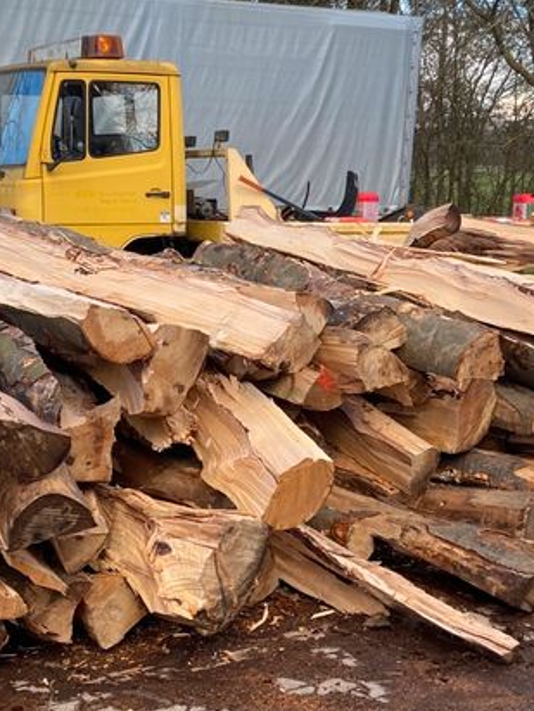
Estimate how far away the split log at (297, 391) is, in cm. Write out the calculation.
Edge pixels: (263, 382), (343, 394)
Actual span ≈ 35.2 cm
Span in the image = √((343 − 263)² + (394 − 382)²) = 81 px
Focal length ≈ 1150 px
Depth = focal length × actual span / span in the image = 1150 × 35.2 / 81 = 499.8 cm
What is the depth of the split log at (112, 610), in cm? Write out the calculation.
Edge pixels: (86, 579), (128, 635)
Actual span ≈ 28.5 cm
Span in the image = √((128 − 86)² + (635 − 579)²) = 70 px
Depth = focal length × actual span / span in the image = 1150 × 28.5 / 70 = 468.2 cm
